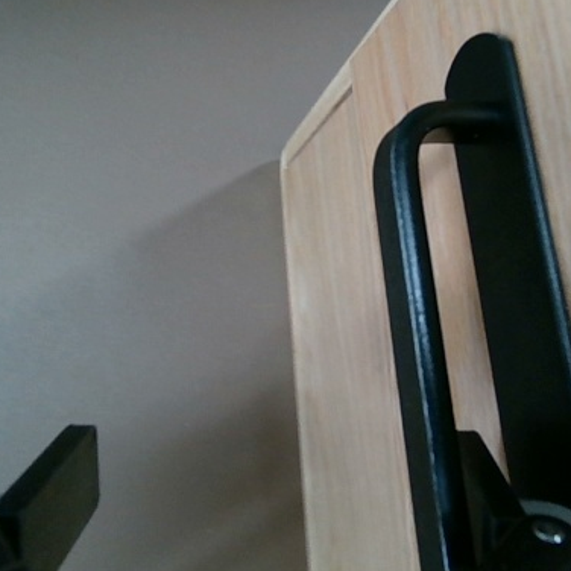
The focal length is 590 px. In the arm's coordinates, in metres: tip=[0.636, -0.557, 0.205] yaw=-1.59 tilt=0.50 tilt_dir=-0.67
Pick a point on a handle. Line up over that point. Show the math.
Handle: pixel (406, 302)
Where the gripper would land: (185, 380)
Offset right in the picture: about 0.019 m
Offset up in the picture: about 0.025 m
Picture right, in the arm's axes = (cos(yaw), sin(yaw)) = (cos(-1.59), sin(-1.59)) = (-0.019, -1.000)
Picture up, in the arm's axes = (-sin(yaw), cos(yaw)) = (1.000, -0.019)
Move = offset right * picture right + offset up * picture up = 0.019 * (-0.019, -1.000) + 0.025 * (1.000, -0.019) = (0.025, -0.019) m
Target = tip + move = (0.636, -0.557) + (0.025, -0.019) = (0.661, -0.576) m
Distance to move = sqrt(0.025^2 + (-0.019)^2) = 0.031 m
Lined up before moving (within 0.02 m)? 0.031 >= 0.02, so no
